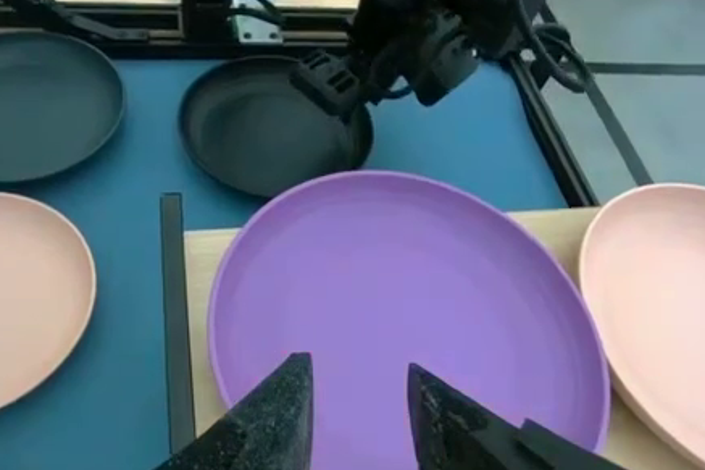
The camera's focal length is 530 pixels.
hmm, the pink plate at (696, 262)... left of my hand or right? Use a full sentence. To bring the tool in line with the pink plate at (696, 262), nudge it right.
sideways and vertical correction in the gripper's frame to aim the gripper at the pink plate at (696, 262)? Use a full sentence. The sideways and vertical offset from the gripper's axis to the pink plate at (696, 262) is 25.8 centimeters to the right and 5.5 centimeters down.
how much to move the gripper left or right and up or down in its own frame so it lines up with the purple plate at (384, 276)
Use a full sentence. The in-plane displacement from the gripper axis to the purple plate at (384, 276) amounts to 3.5 centimeters to the right and 4.3 centimeters down.
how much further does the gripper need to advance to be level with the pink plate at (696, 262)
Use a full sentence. The forward offset of the pink plate at (696, 262) from the gripper's fingertips along the tool axis is 24.0 centimeters.
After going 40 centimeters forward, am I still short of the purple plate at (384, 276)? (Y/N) N
